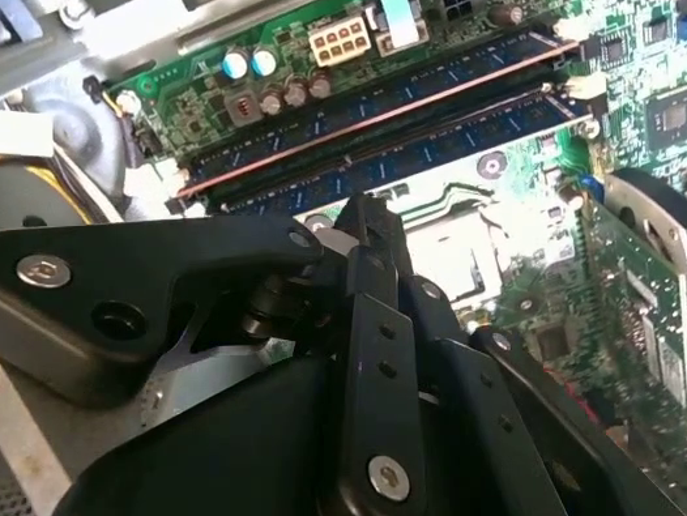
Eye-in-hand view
Compute the depth of the point at (x=555, y=346) in camera coordinates. (in inches) 10.2 inches.
Tell me: the point at (x=111, y=212) or the expansion card at (x=643, y=312), which is nearer the camera? The expansion card at (x=643, y=312).
What's the depth to the point at (x=442, y=344), in inches? 3.9 inches.
Please tell me the depth of the point at (x=169, y=37) as seen from the camera. (in inches) 7.2 inches.
If I drew a straight line from the point at (x=169, y=37) to the point at (x=111, y=212), how long would it be, in inches? 2.9 inches.
